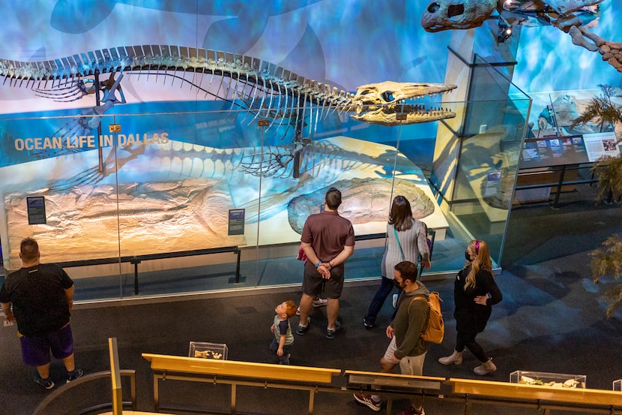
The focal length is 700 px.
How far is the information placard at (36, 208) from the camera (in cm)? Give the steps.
Opposite edges: (35, 196), (37, 224)
Real span ≈ 25.9 cm
Span in pixels = √((37 - 35)² + (224 - 196)²) = 28 px
Distance from the camera = focal length × real span / span in pixels = 700 × 25.9 / 28 = 647.5 cm
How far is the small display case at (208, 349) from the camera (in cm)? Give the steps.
Opposite edges: (188, 349), (228, 352)
Real span ≈ 27.2 cm
Span in pixels = √((228 - 188)² + (352 - 349)²) = 40 px
Distance from the camera = focal length × real span / span in pixels = 700 × 27.2 / 40 = 476.0 cm
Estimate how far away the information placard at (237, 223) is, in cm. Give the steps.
Opposite edges: (236, 208), (235, 235)
Real span ≈ 26.9 cm
Span in pixels = √((236 - 235)² + (235 - 208)²) = 27 px
Distance from the camera = focal length × real span / span in pixels = 700 × 26.9 / 27 = 697.4 cm
